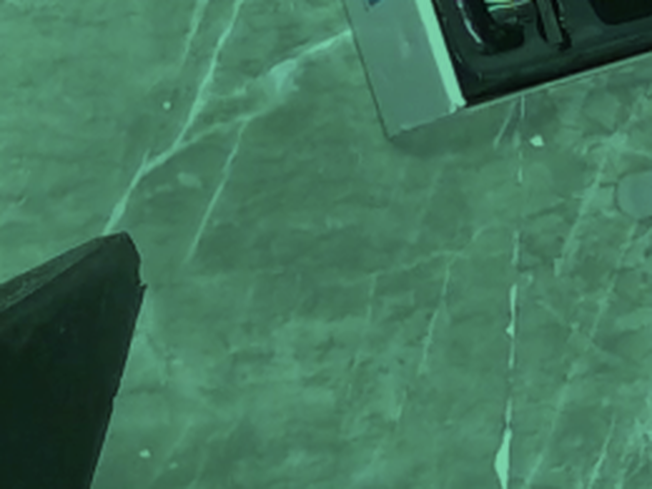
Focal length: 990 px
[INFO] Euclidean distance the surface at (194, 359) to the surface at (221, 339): 12 mm
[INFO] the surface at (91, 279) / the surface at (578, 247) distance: 334 mm
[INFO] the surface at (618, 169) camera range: 449 mm
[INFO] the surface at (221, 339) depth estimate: 378 mm
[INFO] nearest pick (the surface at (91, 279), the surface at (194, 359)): the surface at (91, 279)
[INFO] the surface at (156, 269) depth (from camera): 371 mm
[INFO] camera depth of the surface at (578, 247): 437 mm
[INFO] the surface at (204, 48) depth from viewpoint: 381 mm
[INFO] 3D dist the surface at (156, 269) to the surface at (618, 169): 217 mm
